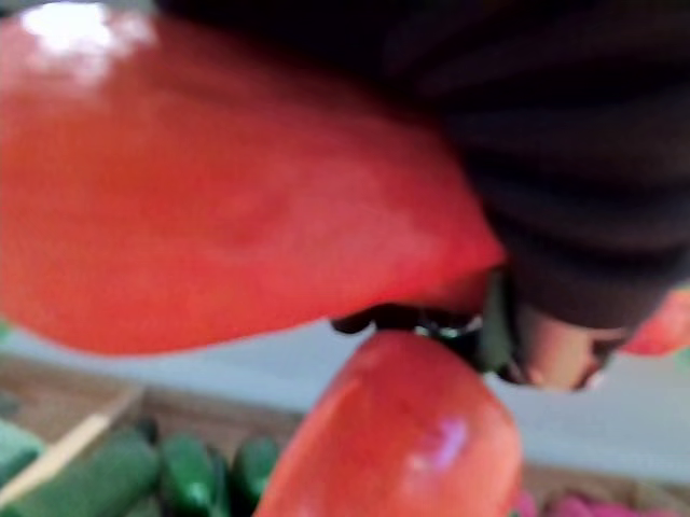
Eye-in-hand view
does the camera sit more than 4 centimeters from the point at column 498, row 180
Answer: yes
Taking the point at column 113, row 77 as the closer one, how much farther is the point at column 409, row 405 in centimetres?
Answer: approx. 4.2 centimeters
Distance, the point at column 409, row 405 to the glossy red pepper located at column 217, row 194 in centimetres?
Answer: approx. 7.6 centimeters
